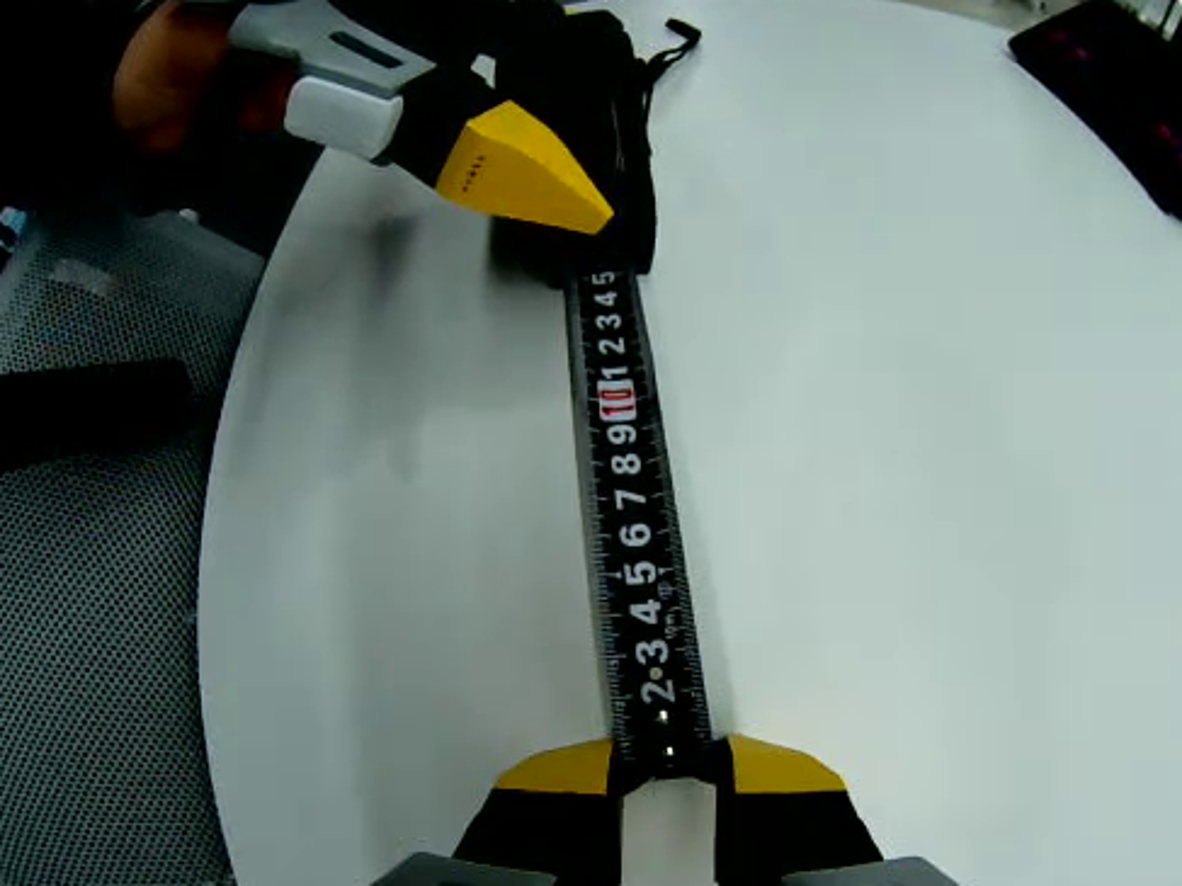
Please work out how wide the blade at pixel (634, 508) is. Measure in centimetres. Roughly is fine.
That'd be about 2 centimetres.
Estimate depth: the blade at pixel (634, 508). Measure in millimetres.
About 126 millimetres from the camera.
